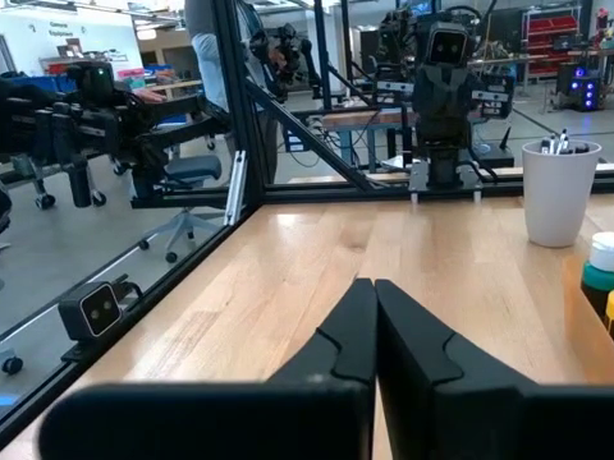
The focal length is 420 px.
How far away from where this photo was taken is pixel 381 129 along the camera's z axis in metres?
1.916

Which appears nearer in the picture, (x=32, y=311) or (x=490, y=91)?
(x=490, y=91)

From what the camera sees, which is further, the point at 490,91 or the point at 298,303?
the point at 490,91

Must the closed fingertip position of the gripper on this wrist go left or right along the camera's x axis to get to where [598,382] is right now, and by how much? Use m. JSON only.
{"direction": "right", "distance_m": 0.188}

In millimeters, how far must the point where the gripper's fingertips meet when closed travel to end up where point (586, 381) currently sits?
293

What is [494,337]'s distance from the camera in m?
0.366

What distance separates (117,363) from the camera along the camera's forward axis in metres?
0.413

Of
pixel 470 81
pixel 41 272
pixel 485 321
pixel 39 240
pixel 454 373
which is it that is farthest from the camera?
pixel 39 240

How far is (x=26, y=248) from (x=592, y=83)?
6.428 meters

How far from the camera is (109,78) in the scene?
0.769 meters

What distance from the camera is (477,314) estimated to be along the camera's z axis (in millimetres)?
400

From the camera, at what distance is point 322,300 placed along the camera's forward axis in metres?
0.465

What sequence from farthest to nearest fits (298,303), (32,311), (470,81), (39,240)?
(39,240) → (32,311) → (470,81) → (298,303)

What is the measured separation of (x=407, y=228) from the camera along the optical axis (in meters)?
0.622

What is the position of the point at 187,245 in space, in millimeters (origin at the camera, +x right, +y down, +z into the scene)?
(-797, 107, 2867)

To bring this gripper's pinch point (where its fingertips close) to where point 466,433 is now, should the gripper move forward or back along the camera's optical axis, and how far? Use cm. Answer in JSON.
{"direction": "back", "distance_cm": 6.0}

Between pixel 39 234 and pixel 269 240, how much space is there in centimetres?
357.4

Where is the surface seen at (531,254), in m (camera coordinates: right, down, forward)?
(0.279, 0.031, 0.496)

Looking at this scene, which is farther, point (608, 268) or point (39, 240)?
point (39, 240)

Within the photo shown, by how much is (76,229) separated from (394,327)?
12.907ft

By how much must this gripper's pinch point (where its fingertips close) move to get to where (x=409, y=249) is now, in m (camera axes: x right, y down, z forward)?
(0.122, 0.009, 0.448)

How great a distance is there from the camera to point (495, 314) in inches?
15.58

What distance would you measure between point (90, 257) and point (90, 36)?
348.3 centimetres

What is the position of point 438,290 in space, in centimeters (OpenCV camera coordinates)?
(14.6, 6.7, 45.2)

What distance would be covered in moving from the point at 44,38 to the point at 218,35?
5.445m

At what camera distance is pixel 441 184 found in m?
0.727

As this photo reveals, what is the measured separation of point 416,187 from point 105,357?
0.537 metres
